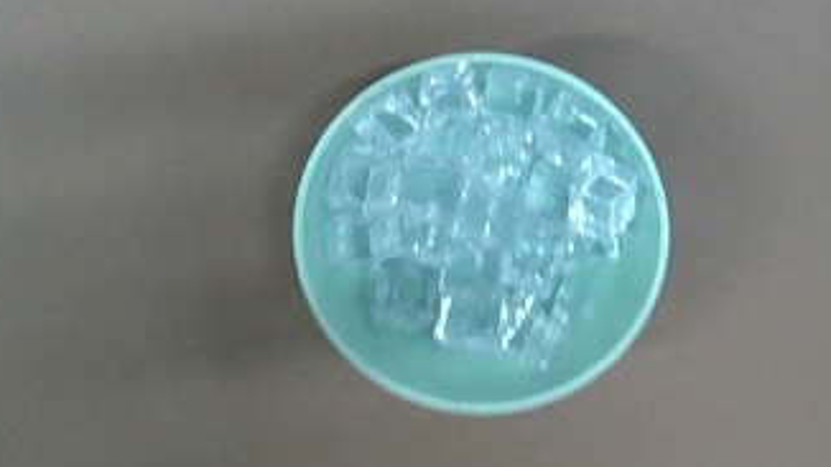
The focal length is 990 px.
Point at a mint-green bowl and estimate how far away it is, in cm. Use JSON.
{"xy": [457, 381], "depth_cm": 37.5}
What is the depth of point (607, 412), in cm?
42.7
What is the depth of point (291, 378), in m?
0.42
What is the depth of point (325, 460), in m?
0.43
